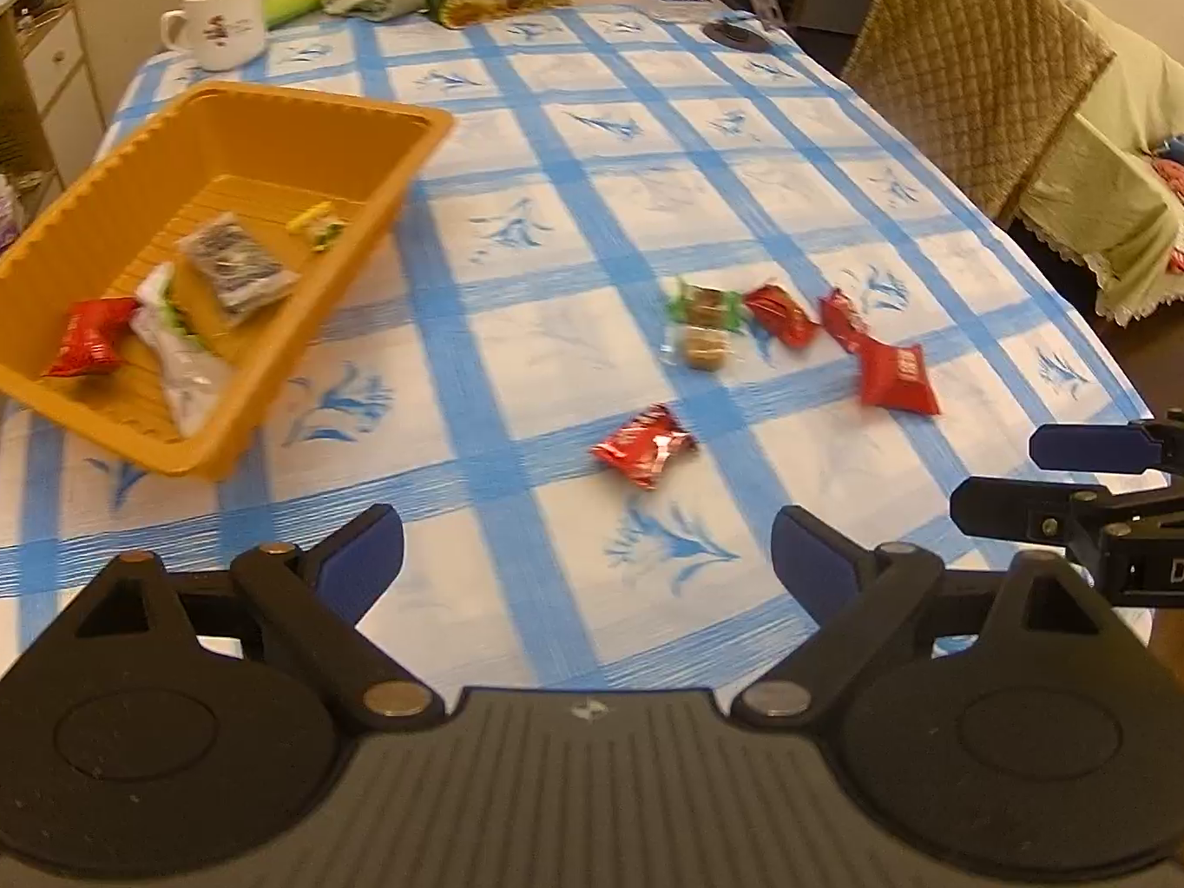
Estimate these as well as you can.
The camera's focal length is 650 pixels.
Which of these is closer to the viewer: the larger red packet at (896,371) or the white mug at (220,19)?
It's the larger red packet.
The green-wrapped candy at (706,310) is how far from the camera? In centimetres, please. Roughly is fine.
I'd estimate 36 centimetres.
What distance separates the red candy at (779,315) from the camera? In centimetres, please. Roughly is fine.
The camera is 37 centimetres from the red candy at (779,315).
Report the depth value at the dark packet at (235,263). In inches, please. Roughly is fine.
13 inches.
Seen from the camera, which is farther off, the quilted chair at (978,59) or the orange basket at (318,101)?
The quilted chair is deeper.
